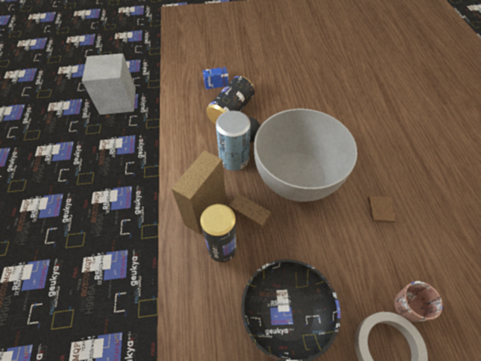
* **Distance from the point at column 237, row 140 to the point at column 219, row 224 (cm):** 19.2
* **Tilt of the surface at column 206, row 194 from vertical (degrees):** 0
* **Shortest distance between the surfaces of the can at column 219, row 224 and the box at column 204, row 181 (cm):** 2.6
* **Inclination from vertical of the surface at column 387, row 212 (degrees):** 90
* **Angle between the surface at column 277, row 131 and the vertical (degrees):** 15
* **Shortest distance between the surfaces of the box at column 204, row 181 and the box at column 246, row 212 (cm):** 1.9
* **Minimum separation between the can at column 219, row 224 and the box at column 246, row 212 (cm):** 4.8
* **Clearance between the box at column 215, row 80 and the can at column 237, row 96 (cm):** 2.9
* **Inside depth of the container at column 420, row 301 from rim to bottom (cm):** 4.6
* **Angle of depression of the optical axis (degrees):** 57
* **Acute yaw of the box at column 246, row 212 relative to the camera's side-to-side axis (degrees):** 33
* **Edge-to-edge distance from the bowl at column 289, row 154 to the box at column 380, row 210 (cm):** 7.4
